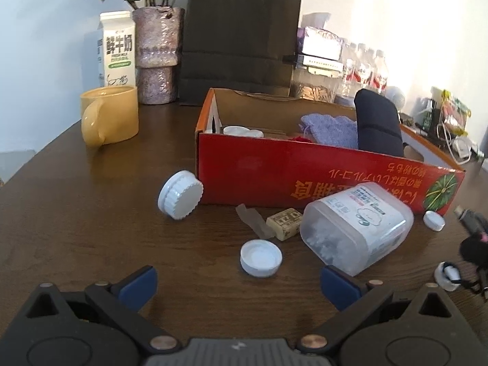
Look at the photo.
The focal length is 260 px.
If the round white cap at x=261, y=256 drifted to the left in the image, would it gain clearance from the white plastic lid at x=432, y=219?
Yes.
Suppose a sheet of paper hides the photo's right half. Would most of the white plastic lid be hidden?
Yes.
